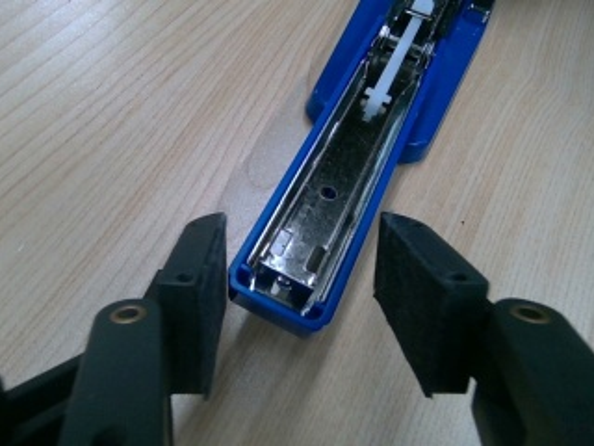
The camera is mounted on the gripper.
What depth does the camera see the point at (314, 90) at? Answer in inches. Tell me briefly.
The camera is 6.1 inches from the point at (314, 90).

What's the distance to the point at (0, 268) from the camera position? Answer in inches. Tell me briefly.
It's roughly 4.5 inches from the lens.

Do you think the point at (214, 134) or the point at (479, 372) is closer to the camera? Tell me briefly.
The point at (479, 372) is closest.

the depth at the point at (303, 402)? Answer in inches. Tell me briefly.
It's about 4.4 inches away.

Along the viewing direction, how far away is the point at (175, 160)? Answer in inches. Tell me briefly.
5.6 inches, roughly.

How far is the point at (39, 144) from where the picture was taken? Answer in inches. Tell me briefly.
It's about 5.3 inches away.

Calculate the distance from the point at (39, 144) to the point at (175, 160). Answer in inches. Tell me briefly.
I get 1.9 inches.

Quick check: how far is the point at (0, 268) from the point at (314, 90)? Answer in inches. Tell me briefly.
It comes to 4.9 inches.

